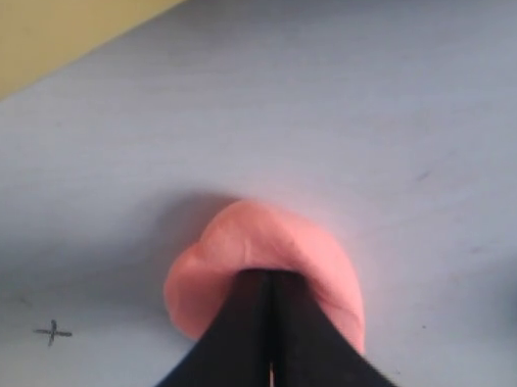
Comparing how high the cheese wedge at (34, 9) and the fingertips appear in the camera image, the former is higher.
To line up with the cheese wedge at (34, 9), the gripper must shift left.
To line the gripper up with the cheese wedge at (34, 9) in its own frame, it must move 6.9 cm up.
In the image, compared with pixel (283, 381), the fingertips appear higher.
